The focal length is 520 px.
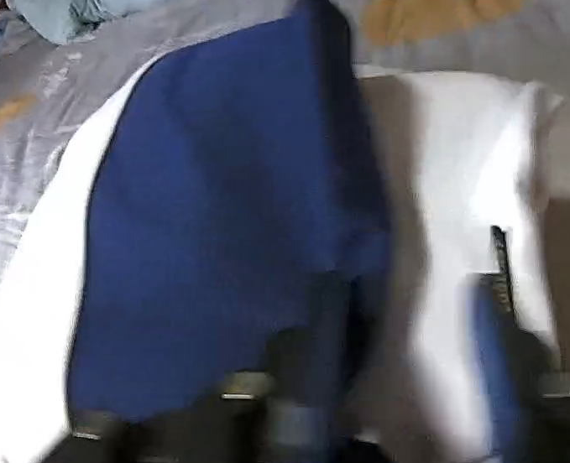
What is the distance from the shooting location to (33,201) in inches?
16.99

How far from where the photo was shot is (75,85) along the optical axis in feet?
1.939

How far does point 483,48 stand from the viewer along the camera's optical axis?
299 mm

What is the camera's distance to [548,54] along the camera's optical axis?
26.6cm

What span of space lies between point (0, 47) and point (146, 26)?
494 millimetres

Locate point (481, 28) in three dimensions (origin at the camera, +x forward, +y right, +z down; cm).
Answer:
(31.6, 13.2, -14.0)

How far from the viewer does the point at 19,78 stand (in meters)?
0.728

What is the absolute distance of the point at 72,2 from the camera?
2.237ft

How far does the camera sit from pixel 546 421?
0.073 meters

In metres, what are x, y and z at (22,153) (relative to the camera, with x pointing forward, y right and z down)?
(0.524, -0.301, -0.074)

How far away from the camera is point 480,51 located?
298 mm

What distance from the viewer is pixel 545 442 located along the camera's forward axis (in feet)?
0.230

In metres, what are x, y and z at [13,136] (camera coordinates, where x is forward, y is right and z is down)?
(0.566, -0.340, -0.100)
